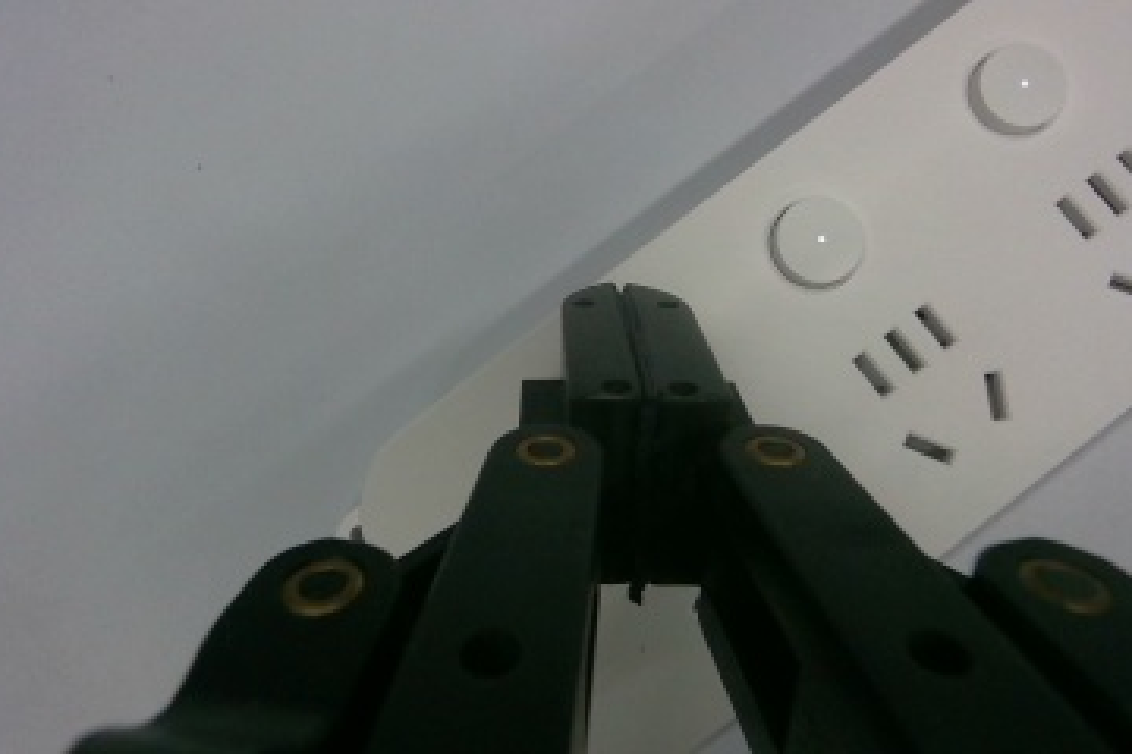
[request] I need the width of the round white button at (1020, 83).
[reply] approximately 15 mm
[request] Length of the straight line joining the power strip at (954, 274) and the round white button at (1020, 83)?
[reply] approximately 33 mm
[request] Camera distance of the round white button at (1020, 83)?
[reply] approximately 109 mm
